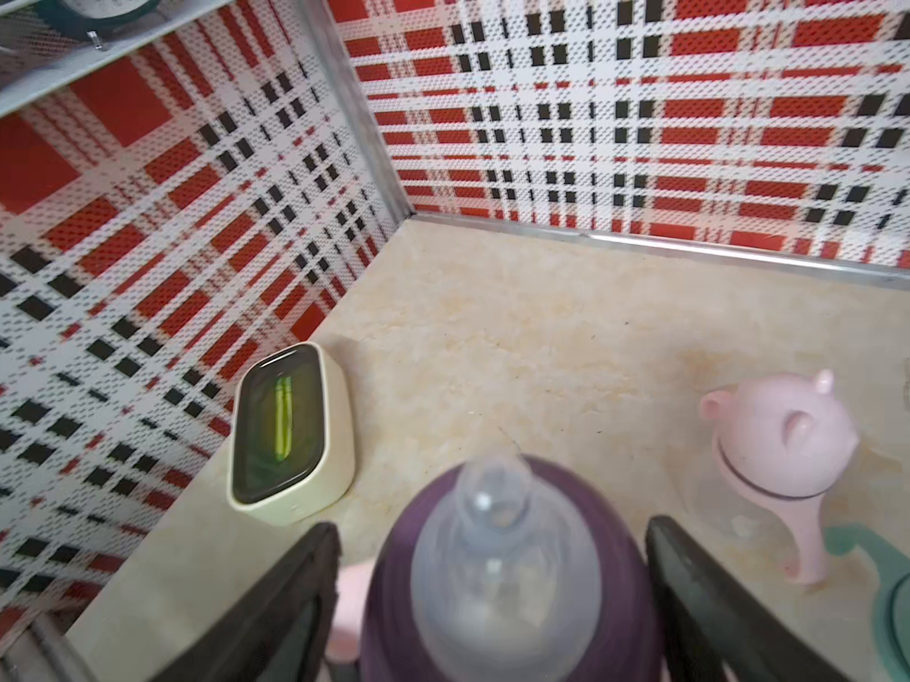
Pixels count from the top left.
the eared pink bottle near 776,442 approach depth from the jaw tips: 0.115 m
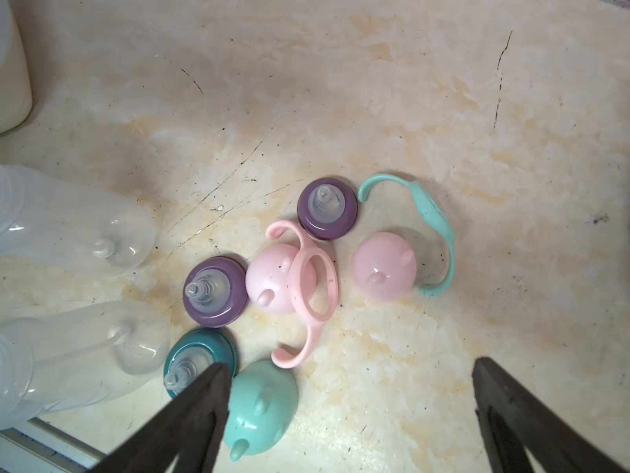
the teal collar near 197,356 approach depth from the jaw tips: 0.109 m
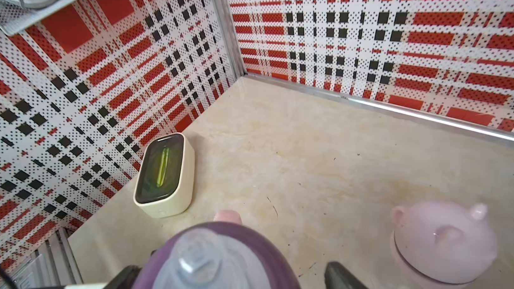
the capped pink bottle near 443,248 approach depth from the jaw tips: 0.072 m
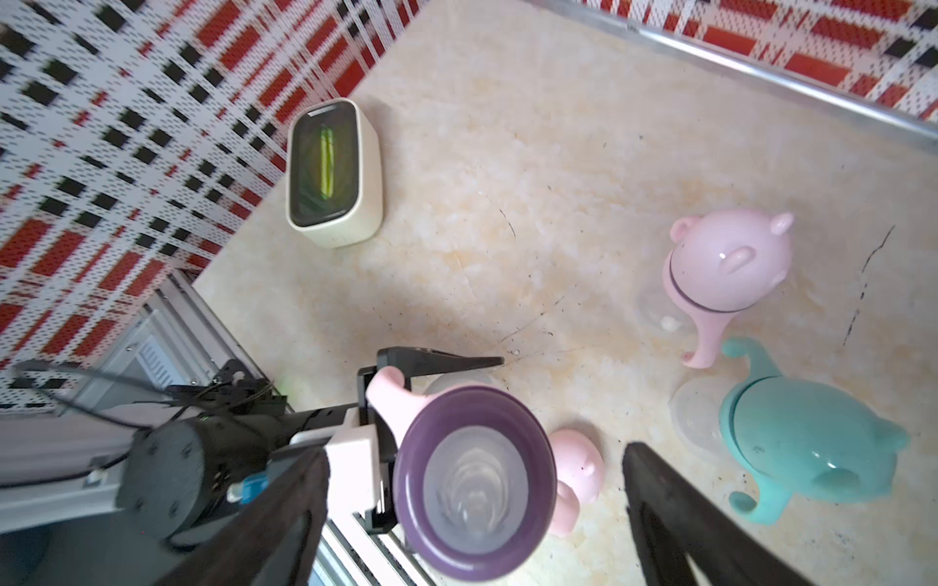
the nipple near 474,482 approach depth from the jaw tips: 0.014 m
